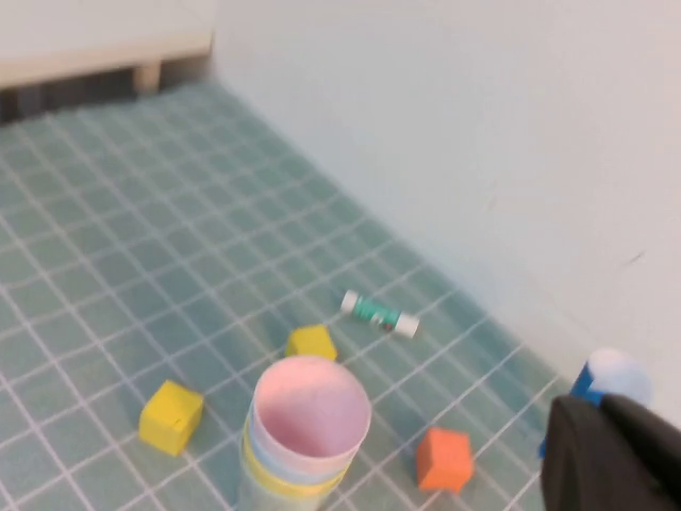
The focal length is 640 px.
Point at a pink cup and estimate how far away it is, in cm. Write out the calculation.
Position in the image: (311, 410)
Opposite edges: (300, 472), (321, 358)
Size in pixels = sqrt((321 - 300)**2 + (472 - 358)**2) = 116 px
True size ~ 7.7 cm
Distance from the camera = focal length * true size / size in pixels = 640 * 7.7 / 116 = 42.5 cm
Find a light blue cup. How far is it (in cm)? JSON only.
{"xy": [299, 478], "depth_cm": 41.7}
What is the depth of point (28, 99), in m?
0.829
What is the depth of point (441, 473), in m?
0.523
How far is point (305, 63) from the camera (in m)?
0.808
